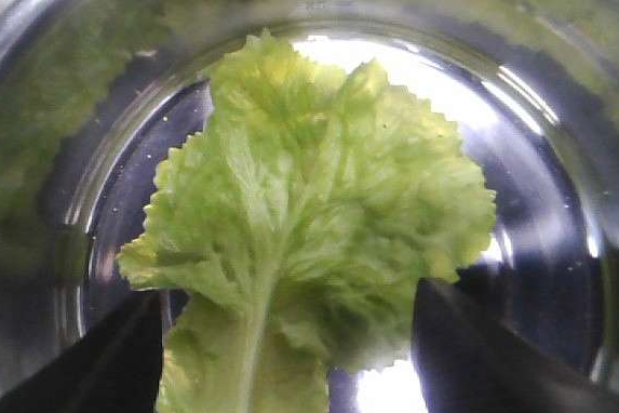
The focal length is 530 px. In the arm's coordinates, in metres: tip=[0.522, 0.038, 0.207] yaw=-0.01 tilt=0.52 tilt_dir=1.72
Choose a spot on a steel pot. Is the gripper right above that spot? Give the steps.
Steel pot: pixel (600, 110)
Going straight down, the gripper lands at: (288, 313)
Gap right in the image ≈ 0.078 m
Gap up in the image ≈ 0.052 m
Image right, in the arm's axes = (cos(yaw), sin(yaw)) = (cos(-0.01), sin(-0.01)) = (1.000, -0.010)
Image up, in the arm's axes = (-sin(yaw), cos(yaw)) = (0.010, 1.000)
Move = gap right × image right + gap up × image up = 0.078 × (1.000, -0.010) + 0.052 × (0.010, 1.000) = (0.079, 0.051) m
New position = tip + move = (0.522, 0.038) + (0.079, 0.051) = (0.601, 0.089) m
Length of the move = √(0.079² + 0.051²) = 0.094 m
Lined up (within 0.02 m)? 0.094 ≥ 0.02, so no
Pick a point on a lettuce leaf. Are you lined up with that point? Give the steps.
Lettuce leaf: pixel (308, 197)
Going straight down, the gripper lands at: (288, 313)
Gap right in the image ≈ 0.005 m
Gap up in the image ≈ 0.028 m
Image right, in the arm's axes = (cos(yaw), sin(yaw)) = (cos(-0.01), sin(-0.01)) = (1.000, -0.010)
Image up, in the arm's axes = (-sin(yaw), cos(yaw)) = (0.010, 1.000)
Move = gap right × image right + gap up × image up = 0.005 × (1.000, -0.010) + 0.028 × (0.010, 1.000) = (0.005, 0.028) m
New position = tip + move = (0.522, 0.038) + (0.005, 0.028) = (0.527, 0.066) m
Length of the move = √(0.005² + 0.028²) = 0.028 m
Lined up (within 0.02 m)? 0.028 ≥ 0.02, so no
